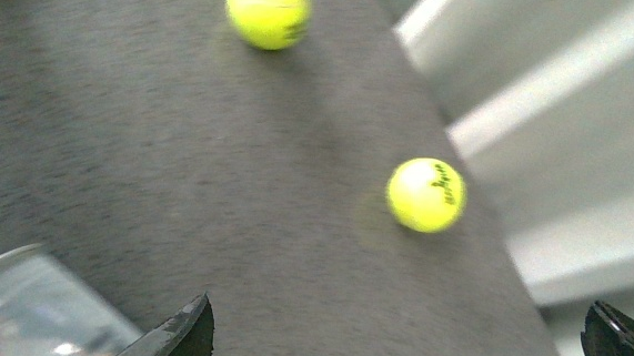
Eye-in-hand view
Need to align with the ball at x=268, y=3: what's my horizontal and vertical correction? Answer in mm. No need to be exact. Say it as you would aloud. Eighty millimetres left, thirty-seven millimetres up.
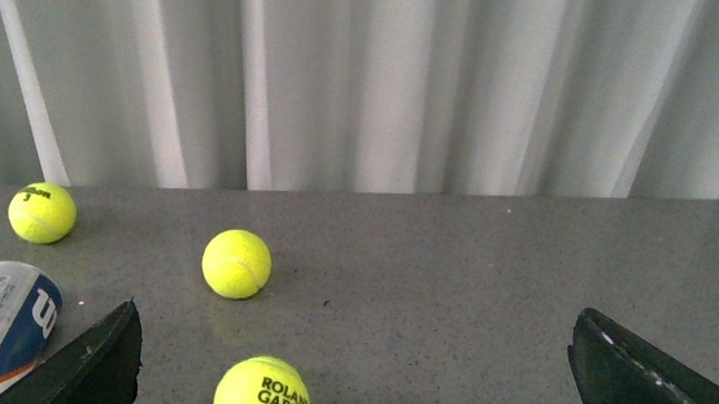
Need to align with the lettered ball at x=261, y=398: what's my horizontal and vertical correction? Answer in mm. No need to be exact. Say it as you would aloud. Thirty-seven millimetres left, two hundred fifteen millimetres down.
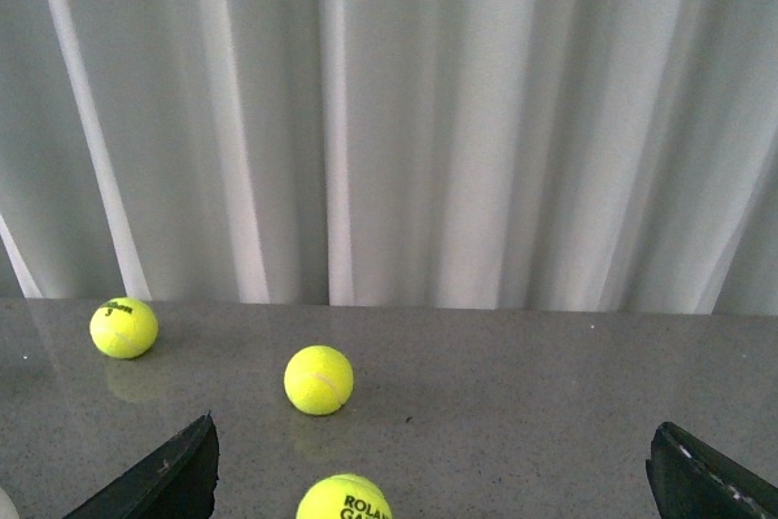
Need to align with the ball at x=344, y=515: what's my horizontal and vertical correction? Answer in mm. No need to be exact. Say it as you would aloud. Thirty-four millimetres left, two hundred fifteen millimetres down.
